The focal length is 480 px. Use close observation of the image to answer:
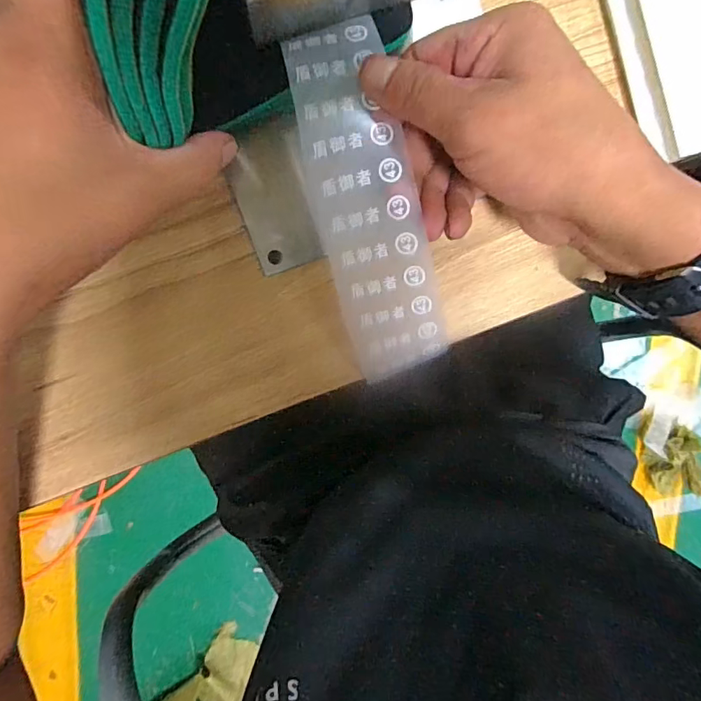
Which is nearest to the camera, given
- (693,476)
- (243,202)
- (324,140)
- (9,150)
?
(9,150)

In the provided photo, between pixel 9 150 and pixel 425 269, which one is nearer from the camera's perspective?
pixel 9 150

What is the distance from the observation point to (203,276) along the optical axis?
0.781 feet

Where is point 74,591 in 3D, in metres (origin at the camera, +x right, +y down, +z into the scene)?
(-0.652, 0.568, 1.123)

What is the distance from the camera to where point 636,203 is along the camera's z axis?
16.5 centimetres

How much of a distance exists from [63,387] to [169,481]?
3.152 feet

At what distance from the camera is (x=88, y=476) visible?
24.8 centimetres

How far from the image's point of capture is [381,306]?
23.0 cm

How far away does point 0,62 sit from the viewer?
0.136 metres

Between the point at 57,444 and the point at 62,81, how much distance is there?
17.8 centimetres

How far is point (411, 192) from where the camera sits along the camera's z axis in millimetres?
206

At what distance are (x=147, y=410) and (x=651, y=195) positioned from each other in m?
0.239

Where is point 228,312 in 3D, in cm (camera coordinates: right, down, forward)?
(-6.2, -1.9, 24.2)

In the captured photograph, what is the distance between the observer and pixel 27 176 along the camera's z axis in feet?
0.464

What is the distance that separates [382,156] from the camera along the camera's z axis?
0.204 metres

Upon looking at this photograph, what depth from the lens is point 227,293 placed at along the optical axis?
9.46 inches

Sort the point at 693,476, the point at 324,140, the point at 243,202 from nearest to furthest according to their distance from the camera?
1. the point at 324,140
2. the point at 243,202
3. the point at 693,476

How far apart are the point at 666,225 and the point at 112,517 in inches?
47.72

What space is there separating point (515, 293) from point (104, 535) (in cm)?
116.7

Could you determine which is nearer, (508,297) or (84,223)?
(84,223)

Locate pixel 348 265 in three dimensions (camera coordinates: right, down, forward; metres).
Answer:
(-0.001, -0.040, 0.222)

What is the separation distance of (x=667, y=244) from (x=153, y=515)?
1178 mm
